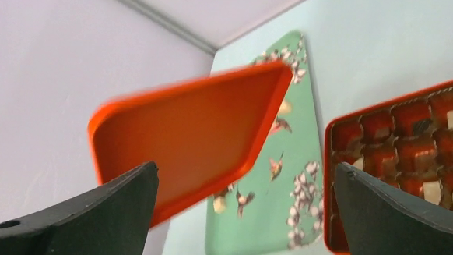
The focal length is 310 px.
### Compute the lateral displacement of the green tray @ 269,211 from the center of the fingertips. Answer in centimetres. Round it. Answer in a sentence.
The side offset from the fingertips to the green tray @ 269,211 works out to 4 cm right.

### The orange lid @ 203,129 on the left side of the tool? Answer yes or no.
yes

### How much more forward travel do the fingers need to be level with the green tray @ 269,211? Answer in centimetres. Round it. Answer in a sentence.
Along the gripper's pointing direction, the green tray @ 269,211 lies ahead of the fingertips by 15 cm.

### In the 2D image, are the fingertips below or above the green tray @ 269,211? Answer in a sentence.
The fingertips appear above the green tray @ 269,211 in the 2D image.

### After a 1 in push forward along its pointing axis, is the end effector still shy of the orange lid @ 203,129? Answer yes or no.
yes

